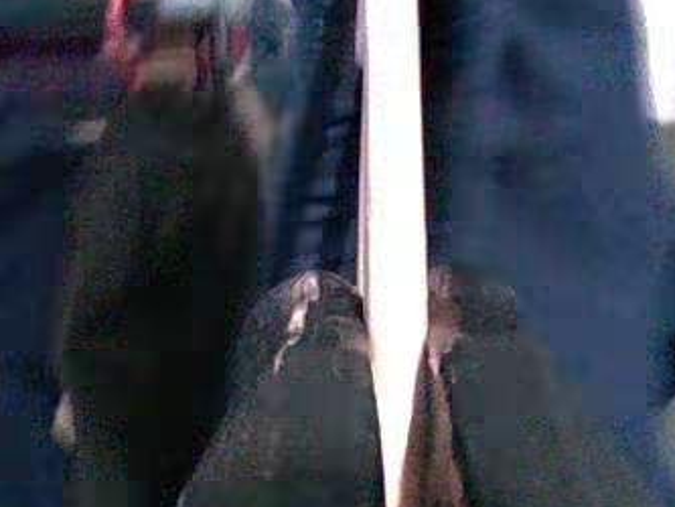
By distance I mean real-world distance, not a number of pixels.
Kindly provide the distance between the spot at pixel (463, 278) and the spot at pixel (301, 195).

4.6cm

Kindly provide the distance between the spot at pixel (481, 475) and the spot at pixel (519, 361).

1.3cm

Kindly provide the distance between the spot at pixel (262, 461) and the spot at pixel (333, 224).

6.3cm

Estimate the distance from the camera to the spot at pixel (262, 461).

6.3cm

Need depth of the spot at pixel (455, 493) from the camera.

6.4cm

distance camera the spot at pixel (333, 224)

12.3cm

